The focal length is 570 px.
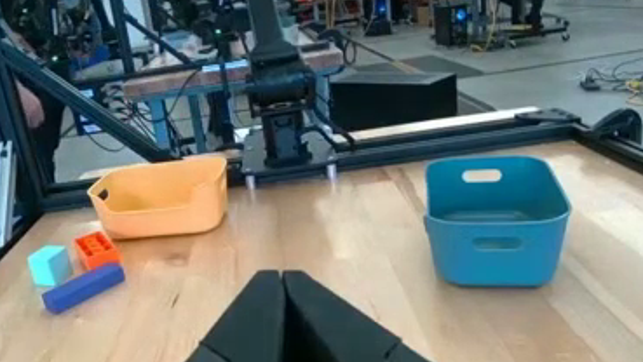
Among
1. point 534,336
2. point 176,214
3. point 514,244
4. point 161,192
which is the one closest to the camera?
point 534,336

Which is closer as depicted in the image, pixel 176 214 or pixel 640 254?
pixel 640 254

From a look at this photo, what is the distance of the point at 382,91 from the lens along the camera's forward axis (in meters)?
2.737

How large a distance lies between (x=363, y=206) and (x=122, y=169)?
0.965 ft

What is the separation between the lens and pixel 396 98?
270.6cm

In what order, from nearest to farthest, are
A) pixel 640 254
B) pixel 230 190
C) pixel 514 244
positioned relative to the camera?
pixel 514 244 → pixel 640 254 → pixel 230 190

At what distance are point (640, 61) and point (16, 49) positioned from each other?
4988mm

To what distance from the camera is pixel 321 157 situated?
29.87 inches

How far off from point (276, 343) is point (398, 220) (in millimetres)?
527

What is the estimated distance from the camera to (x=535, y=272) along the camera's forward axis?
0.446m

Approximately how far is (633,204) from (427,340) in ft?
0.956

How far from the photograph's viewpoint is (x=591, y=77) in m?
4.489

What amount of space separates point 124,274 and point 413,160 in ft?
1.336

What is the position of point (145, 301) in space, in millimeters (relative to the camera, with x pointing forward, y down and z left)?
(481, 108, 157)

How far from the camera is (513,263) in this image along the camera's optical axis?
17.43 inches

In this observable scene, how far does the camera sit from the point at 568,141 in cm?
76.9

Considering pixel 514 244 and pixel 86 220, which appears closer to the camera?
pixel 514 244

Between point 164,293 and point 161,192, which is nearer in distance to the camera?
point 164,293

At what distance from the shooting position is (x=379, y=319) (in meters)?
0.429

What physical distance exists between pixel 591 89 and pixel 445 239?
4.229 m

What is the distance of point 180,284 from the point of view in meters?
0.503

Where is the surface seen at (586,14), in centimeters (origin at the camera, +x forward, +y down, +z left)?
(627.0, -169.6, -265.8)

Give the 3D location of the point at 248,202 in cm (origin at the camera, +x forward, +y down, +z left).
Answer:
(68.2, 2.7, 9.2)
